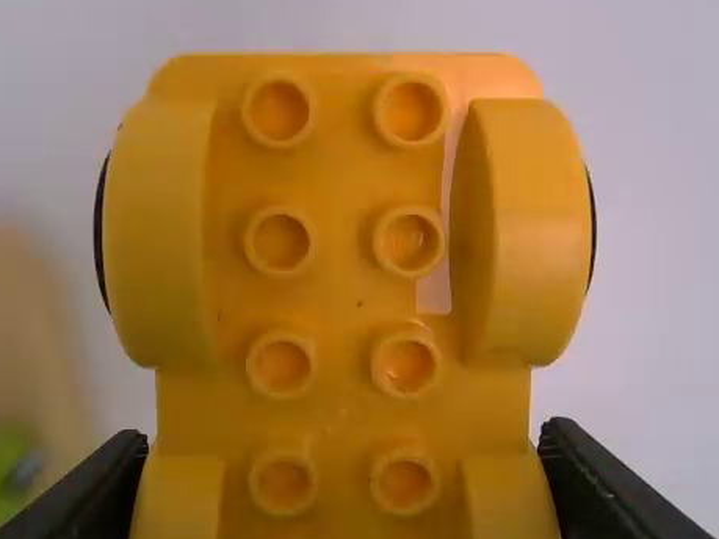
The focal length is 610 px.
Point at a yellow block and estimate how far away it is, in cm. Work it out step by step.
Location: (345, 281)
Edge pixels: (118, 331), (574, 331)
Span in the image = 574 - 118 = 456 px
Physical span ≈ 5.3 cm
Distance = focal length · physical span / span in the image = 610 · 5.3 / 456 = 7.1 cm
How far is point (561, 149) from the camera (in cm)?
7.0
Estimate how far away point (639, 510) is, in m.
0.064
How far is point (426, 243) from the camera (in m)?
0.074
